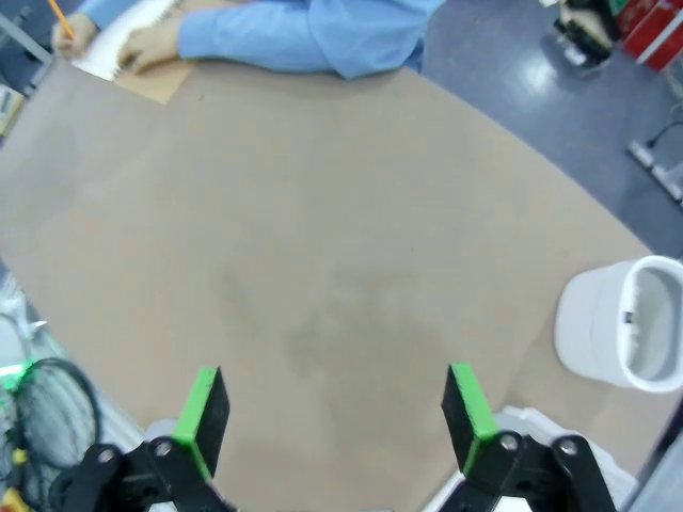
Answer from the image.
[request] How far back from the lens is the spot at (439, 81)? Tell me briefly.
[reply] Depth: 1435 mm.
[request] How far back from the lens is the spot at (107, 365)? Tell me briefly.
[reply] Depth: 445 mm.
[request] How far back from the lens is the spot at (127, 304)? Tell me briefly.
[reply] Depth: 454 mm.
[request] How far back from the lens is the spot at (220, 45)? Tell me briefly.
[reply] Depth: 447 mm.
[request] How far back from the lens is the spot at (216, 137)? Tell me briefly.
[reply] Depth: 477 mm.
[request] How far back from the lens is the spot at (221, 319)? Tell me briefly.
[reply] Depth: 445 mm.
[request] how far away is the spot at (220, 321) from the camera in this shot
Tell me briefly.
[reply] Approximately 445 mm.
